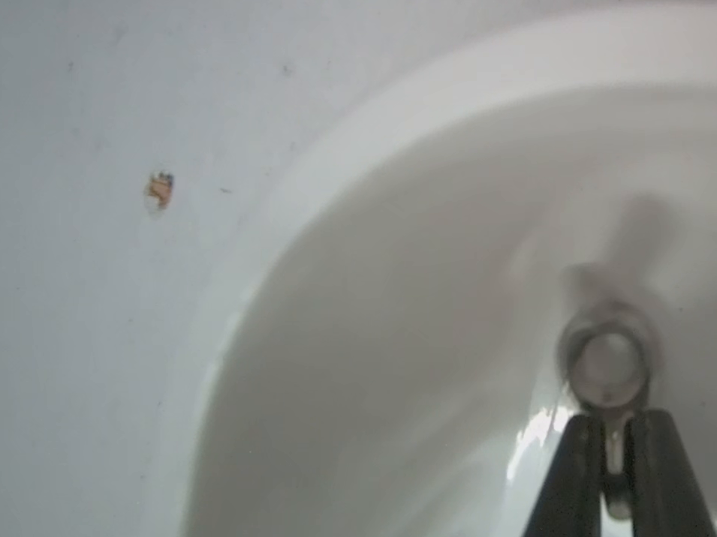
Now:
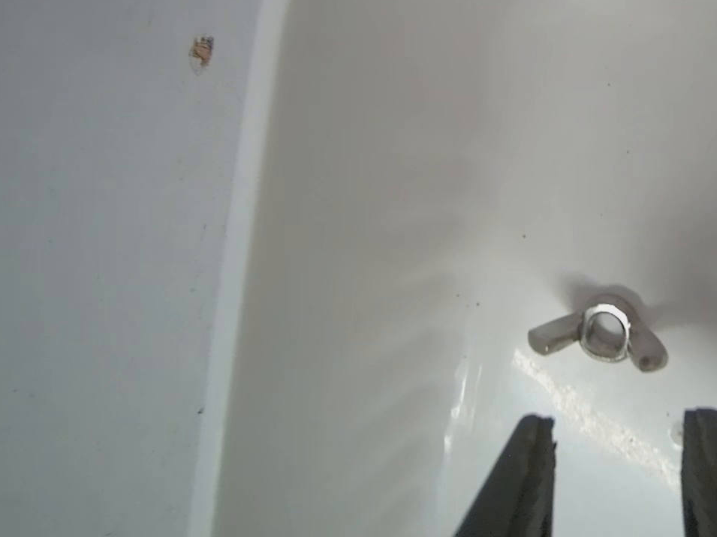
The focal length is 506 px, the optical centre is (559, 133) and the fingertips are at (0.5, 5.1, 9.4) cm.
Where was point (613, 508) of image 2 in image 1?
out of view
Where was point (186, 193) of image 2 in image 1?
[137, 362]
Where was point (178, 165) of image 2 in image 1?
[128, 326]
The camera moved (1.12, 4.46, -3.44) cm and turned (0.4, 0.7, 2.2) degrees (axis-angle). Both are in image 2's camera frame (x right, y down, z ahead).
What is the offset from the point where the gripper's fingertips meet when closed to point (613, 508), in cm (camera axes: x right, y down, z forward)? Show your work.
Same point in image 1: out of view, so can't triangulate
Estimated depth: about 13.6 cm
Right of the camera: about 1.4 cm
Down from the camera: about 9.4 cm
Offset = (right, down, depth) - fingertips = (1.4, 9.4, 13.6) - (0.5, 5.1, 9.4) = (0.9, 4.3, 4.2) cm
If I closed now, would that point be between the fingertips? no
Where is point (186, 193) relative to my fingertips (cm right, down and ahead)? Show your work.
Same point in image 1: (137, 362)
Lens distortion: small
Corrected for the turn = (137, 362) rotated by (-0.4, -0.7, -2.2) degrees = (134, 385)
Disparity in y = 385 - 193 = 192 px
Pixels from centre = 385 - 133 = 252 px
Depth = (focal length * move down - pixels from centre * move ahead) / disparity = (506 * 4.46 - 252 * (-3.44)) / 192 = (2256.76 - (-866.88)) / 192 = 3123.64 / 192 = 16.3 cm
Right of the camera: about -12.1 cm
Down from the camera: about 1.8 cm
Offset = (right, down, depth) - fingertips = (-12.1, 1.8, 16.3) - (0.5, 5.1, 9.4) = (-12.6, -3.3, 6.9) cm
If I closed now, would that point be between the fingertips? no
